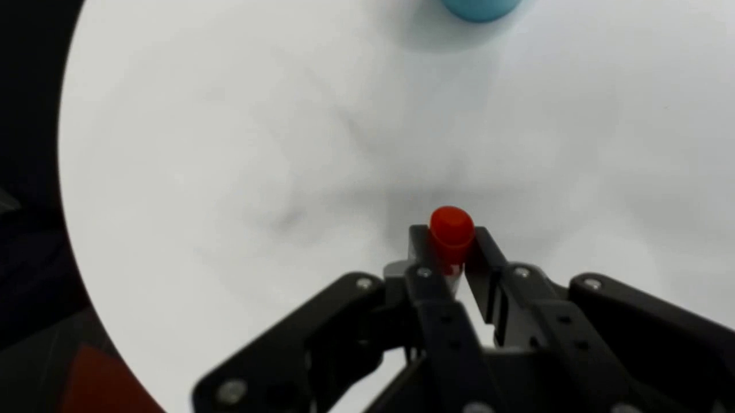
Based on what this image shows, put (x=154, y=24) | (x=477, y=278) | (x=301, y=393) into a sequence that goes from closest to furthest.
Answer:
(x=301, y=393) < (x=477, y=278) < (x=154, y=24)

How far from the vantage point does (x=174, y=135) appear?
363 millimetres

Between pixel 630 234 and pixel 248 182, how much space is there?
0.29 metres

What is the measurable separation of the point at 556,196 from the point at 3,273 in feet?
2.60

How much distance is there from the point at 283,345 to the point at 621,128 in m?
0.28

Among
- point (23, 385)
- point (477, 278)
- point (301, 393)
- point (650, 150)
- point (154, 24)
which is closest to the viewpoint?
point (301, 393)

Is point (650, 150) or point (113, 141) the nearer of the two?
point (650, 150)

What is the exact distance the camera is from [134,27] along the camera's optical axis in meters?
0.36

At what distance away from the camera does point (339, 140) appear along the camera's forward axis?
1.094ft

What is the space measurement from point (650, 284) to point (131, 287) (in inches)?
16.20

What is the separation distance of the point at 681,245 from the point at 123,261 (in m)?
0.44

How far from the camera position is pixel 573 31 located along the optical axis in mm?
293

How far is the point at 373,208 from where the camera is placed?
0.33m

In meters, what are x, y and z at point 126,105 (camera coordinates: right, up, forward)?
(-0.214, 0.090, 0.369)

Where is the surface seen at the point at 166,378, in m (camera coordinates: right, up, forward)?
(-0.182, -0.152, 0.376)

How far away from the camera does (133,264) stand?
378mm

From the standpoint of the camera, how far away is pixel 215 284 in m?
0.36

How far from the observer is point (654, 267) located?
10.76 inches

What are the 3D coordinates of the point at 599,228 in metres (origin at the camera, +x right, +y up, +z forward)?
(0.155, -0.014, 0.287)

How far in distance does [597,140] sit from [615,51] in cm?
6.2

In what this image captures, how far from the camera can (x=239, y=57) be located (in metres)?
0.35

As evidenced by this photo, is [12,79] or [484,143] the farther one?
[12,79]

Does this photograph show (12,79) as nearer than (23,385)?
Yes
